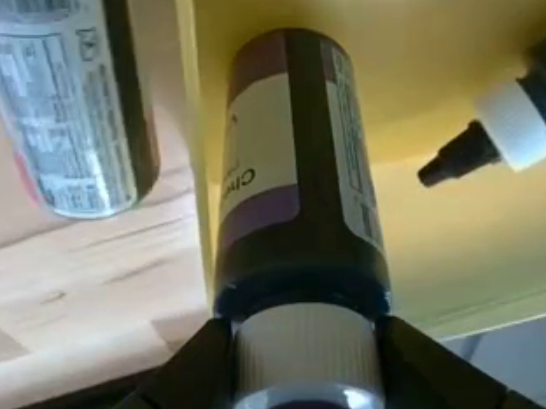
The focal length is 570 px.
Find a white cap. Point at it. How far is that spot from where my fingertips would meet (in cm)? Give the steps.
Where the fingertips would meet: pixel (315, 349), depth: about 10.9 cm
White cap: pixel (515, 124), depth: about 14.4 cm
Forward = object depth - fingertip depth = 14.4 - 10.9 = 3.5 cm
Right of the fingertips: about 5.4 cm
Down from the fingertips: about -5.1 cm
Distance = sqrt(forward^2 + right^2 + down^2) = sqrt(3.5^2 + 5.4^2 + (-5.1)^2) = 8.2 cm
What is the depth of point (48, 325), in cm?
23.8
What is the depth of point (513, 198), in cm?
20.1
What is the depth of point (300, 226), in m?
0.11
